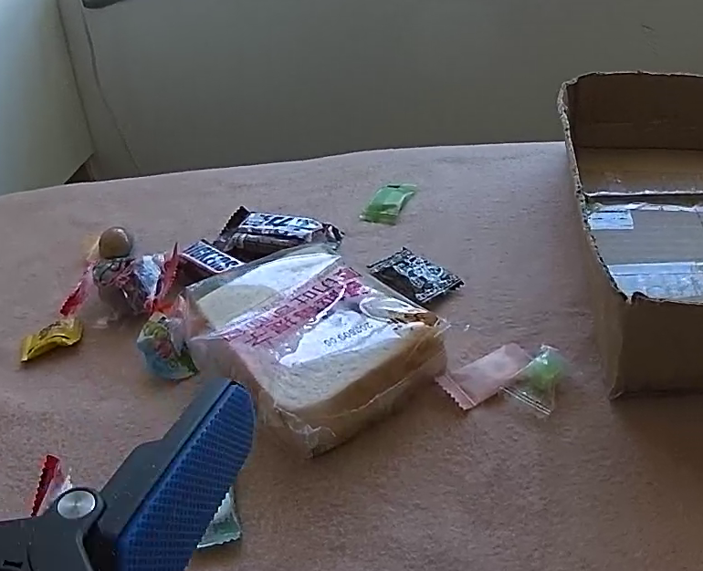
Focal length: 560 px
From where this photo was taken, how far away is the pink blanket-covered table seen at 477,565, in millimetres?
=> Around 182 millimetres
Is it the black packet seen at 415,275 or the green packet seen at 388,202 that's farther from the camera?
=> The green packet
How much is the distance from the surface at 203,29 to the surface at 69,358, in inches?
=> Around 24.0 inches
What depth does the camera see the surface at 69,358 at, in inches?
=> Around 12.2 inches
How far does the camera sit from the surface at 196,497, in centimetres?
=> Around 9.1 centimetres
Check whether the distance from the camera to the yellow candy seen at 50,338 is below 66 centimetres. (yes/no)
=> Yes
